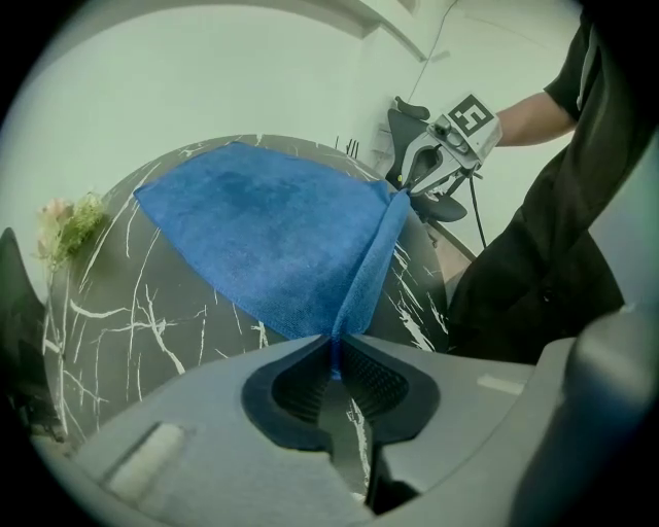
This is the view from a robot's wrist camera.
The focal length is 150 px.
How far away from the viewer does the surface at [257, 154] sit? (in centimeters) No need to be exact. around 30 centimeters
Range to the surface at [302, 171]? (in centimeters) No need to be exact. around 28 centimeters
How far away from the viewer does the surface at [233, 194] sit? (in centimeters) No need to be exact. around 20 centimeters
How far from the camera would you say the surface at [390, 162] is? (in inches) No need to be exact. around 52 inches
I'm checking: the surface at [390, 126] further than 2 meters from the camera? no
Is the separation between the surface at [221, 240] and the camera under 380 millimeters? yes
